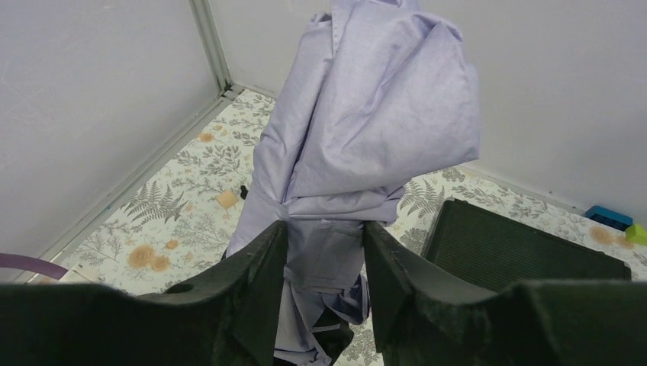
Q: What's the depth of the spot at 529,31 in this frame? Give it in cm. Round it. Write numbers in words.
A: Forty-eight centimetres.
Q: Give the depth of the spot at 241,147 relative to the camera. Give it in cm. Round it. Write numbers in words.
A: Seventy-five centimetres.
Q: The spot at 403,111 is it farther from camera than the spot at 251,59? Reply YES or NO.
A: NO.
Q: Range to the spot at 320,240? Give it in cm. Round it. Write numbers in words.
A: Fourteen centimetres.
